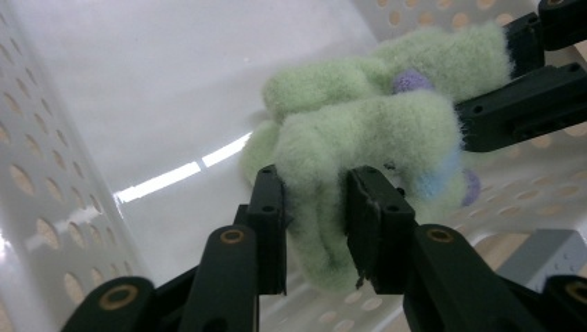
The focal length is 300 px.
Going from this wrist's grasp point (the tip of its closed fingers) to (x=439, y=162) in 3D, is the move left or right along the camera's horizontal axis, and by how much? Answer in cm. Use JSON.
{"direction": "right", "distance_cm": 3.2}

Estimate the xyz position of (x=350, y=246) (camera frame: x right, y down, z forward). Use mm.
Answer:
(18, 25, 90)

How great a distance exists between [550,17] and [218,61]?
15.2cm

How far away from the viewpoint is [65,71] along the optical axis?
14.9 centimetres

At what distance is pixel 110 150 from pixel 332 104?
0.366ft

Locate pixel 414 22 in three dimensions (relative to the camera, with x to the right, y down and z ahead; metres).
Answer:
(0.075, -0.087, 0.182)

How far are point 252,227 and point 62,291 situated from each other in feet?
0.149

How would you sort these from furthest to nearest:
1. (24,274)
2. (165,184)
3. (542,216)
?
1. (165,184)
2. (542,216)
3. (24,274)

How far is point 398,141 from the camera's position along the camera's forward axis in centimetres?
8.8

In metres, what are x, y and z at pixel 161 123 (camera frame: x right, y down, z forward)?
(-0.068, -0.022, 0.155)

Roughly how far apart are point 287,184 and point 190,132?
0.298ft

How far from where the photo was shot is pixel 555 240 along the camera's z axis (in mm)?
102

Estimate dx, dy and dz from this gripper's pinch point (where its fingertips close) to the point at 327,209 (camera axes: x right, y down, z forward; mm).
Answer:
(0, 7, -21)

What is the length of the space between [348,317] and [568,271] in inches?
3.07

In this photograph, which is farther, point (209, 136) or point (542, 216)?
point (209, 136)

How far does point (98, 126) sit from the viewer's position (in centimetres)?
14.6

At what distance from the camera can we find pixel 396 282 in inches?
2.89

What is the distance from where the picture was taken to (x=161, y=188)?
146 mm

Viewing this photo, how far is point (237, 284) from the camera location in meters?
0.053

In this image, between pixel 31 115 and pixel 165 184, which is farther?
pixel 165 184

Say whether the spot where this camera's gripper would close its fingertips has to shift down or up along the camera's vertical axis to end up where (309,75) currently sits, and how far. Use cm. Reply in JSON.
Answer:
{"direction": "up", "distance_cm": 3.6}

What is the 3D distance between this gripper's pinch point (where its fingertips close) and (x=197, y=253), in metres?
0.073

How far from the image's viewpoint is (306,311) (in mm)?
145

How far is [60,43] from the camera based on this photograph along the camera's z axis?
0.497 ft

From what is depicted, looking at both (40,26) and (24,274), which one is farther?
(40,26)

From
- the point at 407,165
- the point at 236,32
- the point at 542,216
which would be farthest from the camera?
the point at 236,32

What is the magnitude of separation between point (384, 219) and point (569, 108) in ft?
0.271
